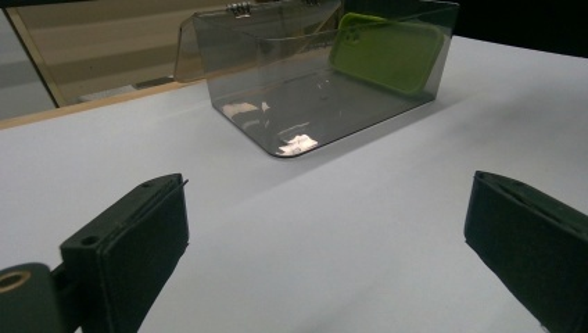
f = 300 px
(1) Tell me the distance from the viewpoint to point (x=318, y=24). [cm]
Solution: 40.4 cm.
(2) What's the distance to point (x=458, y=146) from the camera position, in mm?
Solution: 270 mm.
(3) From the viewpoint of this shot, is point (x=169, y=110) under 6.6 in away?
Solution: No.
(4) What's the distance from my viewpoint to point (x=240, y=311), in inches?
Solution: 6.0 in.
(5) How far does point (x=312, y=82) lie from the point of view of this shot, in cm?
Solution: 23.4 cm.
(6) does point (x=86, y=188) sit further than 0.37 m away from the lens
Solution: No.
